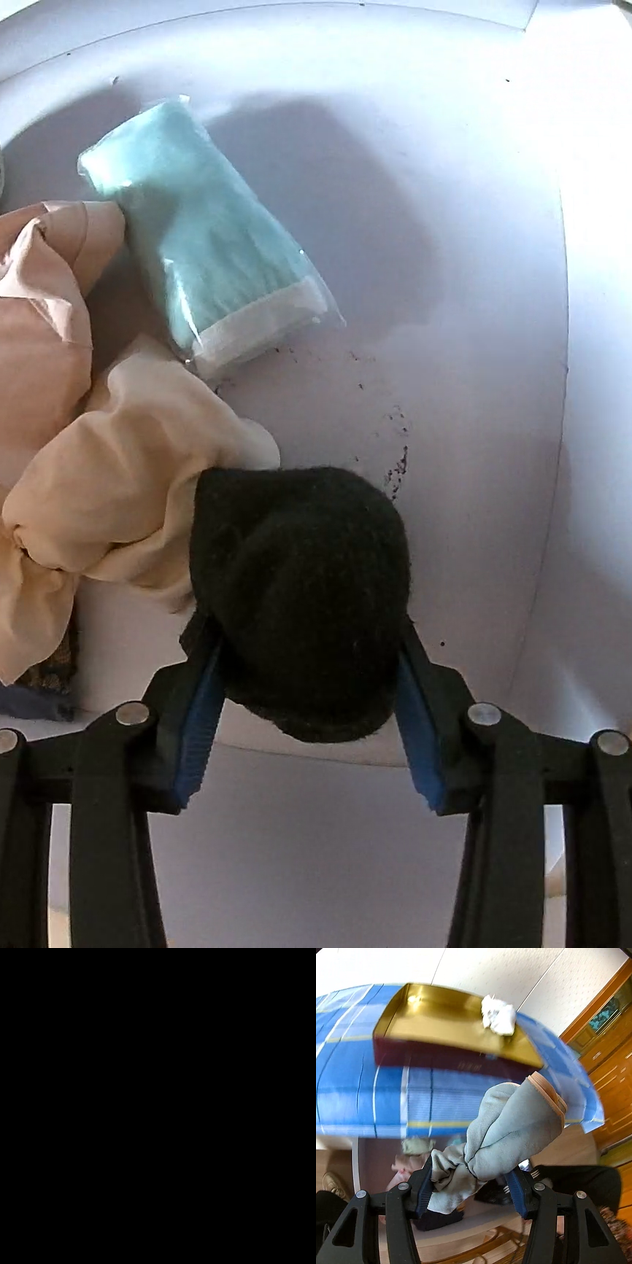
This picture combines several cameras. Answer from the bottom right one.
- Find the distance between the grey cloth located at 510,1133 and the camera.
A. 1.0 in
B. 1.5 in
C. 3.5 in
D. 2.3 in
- C
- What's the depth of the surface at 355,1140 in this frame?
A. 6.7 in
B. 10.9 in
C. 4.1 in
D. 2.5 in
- B
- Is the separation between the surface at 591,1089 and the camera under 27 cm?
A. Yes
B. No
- B
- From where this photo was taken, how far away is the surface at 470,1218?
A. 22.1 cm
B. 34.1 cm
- B
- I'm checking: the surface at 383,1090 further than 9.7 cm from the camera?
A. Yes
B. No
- A
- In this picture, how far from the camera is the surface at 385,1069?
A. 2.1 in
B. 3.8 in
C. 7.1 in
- C
